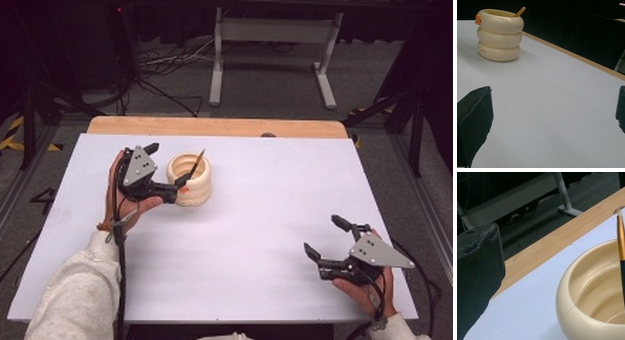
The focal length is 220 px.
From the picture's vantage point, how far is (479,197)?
1.67 meters

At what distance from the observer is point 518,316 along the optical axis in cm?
29.1

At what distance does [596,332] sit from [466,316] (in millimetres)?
73

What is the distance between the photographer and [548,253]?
1.338 feet

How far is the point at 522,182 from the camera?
1.82m

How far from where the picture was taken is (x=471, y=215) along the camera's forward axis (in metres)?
1.63

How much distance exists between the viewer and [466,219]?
1565 mm

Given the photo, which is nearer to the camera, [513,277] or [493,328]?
[493,328]

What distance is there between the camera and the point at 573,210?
1.88 m

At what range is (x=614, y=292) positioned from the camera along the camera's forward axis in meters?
0.20

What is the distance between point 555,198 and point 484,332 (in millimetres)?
2148

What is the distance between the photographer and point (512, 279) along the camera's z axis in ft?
1.25

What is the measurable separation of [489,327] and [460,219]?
4.510ft

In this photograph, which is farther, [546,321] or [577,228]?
[577,228]

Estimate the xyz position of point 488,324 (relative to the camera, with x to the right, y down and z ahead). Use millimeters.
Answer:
(-61, 83, 302)

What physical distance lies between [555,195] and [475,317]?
238.7 centimetres

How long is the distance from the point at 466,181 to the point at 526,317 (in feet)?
4.96

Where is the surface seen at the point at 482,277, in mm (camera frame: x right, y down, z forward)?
(-19, 7, 82)

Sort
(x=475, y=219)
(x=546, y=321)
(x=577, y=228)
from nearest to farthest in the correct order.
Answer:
(x=546, y=321) < (x=577, y=228) < (x=475, y=219)

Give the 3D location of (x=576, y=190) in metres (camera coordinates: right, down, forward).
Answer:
(0.362, -0.688, 2.285)

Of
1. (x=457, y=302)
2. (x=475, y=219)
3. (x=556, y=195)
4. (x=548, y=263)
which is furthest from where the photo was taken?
(x=556, y=195)

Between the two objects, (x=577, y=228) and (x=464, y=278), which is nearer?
(x=464, y=278)

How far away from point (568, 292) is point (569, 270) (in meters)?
0.02
